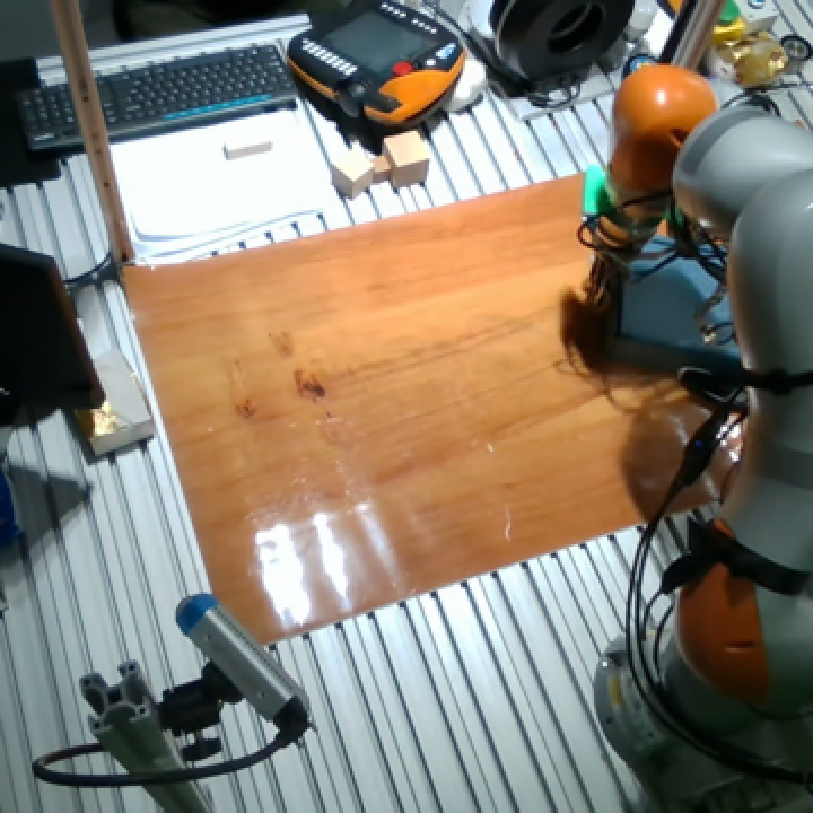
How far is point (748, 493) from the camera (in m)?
0.963
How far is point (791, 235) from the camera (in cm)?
84.9
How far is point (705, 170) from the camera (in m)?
1.037
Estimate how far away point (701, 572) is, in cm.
98.5
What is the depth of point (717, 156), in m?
1.028
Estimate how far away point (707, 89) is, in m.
1.198
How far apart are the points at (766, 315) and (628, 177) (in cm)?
44.0
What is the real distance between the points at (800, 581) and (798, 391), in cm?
18.0
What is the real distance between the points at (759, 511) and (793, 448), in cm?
6.9
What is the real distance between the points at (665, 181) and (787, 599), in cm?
54.5
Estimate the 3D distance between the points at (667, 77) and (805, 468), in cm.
50.7
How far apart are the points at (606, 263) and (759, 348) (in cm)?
59.6
